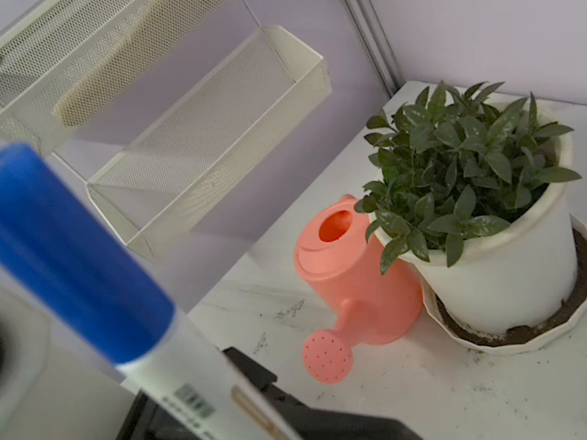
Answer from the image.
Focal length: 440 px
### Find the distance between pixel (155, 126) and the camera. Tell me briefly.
Approximately 63.1 centimetres.

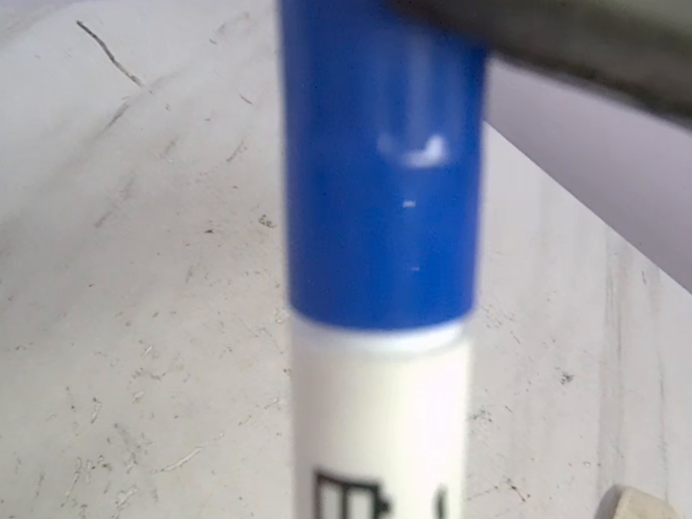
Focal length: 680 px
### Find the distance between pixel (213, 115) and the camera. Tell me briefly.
Approximately 46.5 centimetres.

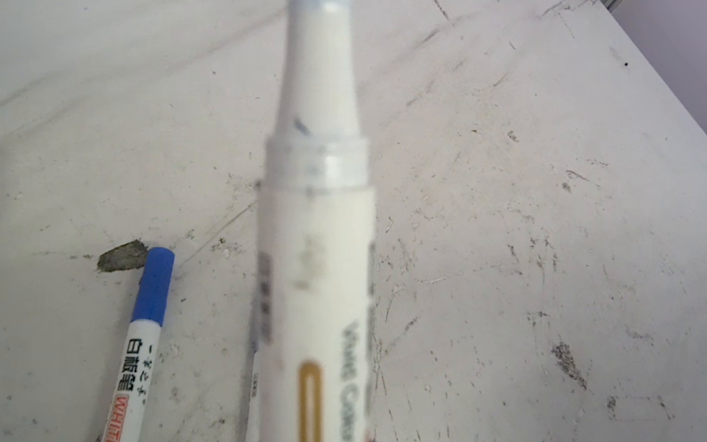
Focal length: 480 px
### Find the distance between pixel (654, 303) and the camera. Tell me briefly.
Approximately 36.7 centimetres.

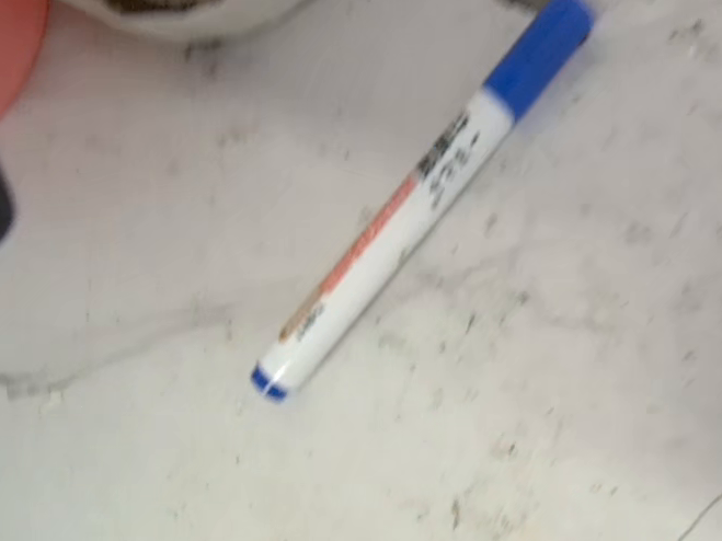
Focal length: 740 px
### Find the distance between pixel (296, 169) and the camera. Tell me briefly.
Approximately 25.2 centimetres.

